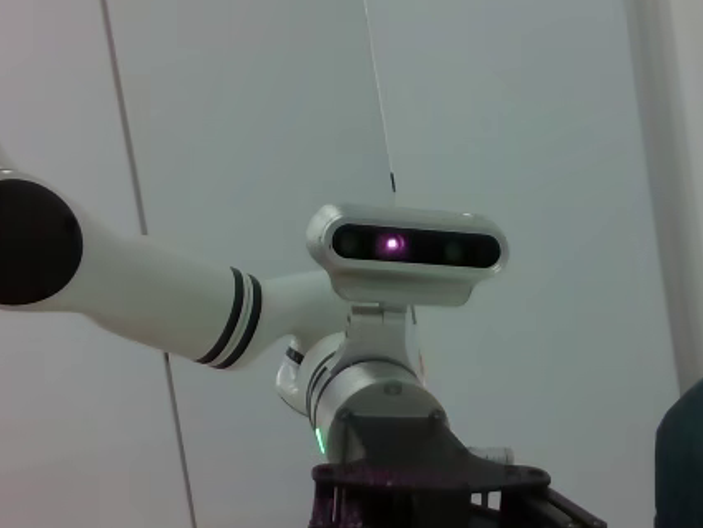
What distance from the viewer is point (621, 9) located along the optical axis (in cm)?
135.6

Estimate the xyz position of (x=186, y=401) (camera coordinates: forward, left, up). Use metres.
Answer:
(1.639, 0.266, -0.222)

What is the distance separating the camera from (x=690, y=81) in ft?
3.853

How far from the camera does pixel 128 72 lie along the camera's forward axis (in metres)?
1.581

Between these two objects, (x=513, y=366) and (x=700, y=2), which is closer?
(x=700, y=2)

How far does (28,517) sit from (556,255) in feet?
3.129

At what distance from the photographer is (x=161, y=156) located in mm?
1587

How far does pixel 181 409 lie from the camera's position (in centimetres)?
164.3

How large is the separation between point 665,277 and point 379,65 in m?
0.516

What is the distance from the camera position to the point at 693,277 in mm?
1277

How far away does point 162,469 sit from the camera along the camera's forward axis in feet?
5.422

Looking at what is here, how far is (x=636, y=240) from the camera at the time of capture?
1.388 meters

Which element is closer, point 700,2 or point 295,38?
point 700,2

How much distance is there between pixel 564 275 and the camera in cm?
142.5

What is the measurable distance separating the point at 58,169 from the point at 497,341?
729 millimetres

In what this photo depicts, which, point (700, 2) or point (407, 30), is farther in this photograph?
point (407, 30)

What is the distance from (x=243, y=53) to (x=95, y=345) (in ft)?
1.717

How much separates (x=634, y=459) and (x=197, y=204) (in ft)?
2.512

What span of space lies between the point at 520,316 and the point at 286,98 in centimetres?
48.6

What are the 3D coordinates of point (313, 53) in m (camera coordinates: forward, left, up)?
(1.531, 0.056, 0.317)

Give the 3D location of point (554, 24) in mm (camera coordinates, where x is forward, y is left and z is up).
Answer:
(1377, -280, 331)
